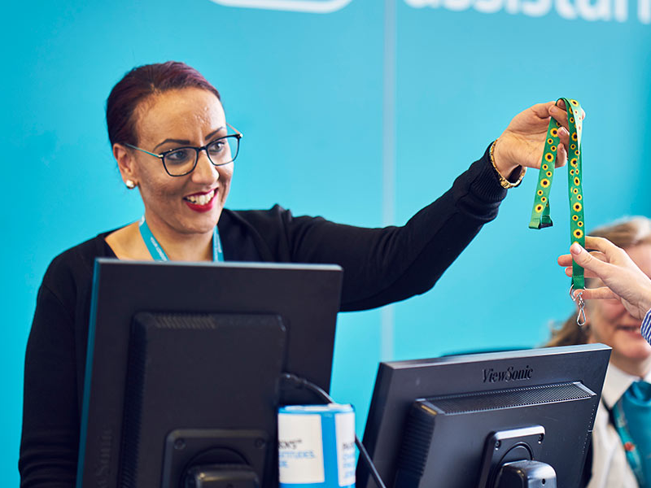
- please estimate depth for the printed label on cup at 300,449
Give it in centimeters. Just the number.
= 158.4
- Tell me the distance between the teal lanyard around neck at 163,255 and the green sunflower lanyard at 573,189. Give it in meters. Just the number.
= 0.672
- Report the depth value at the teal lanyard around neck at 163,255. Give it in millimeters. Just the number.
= 2157
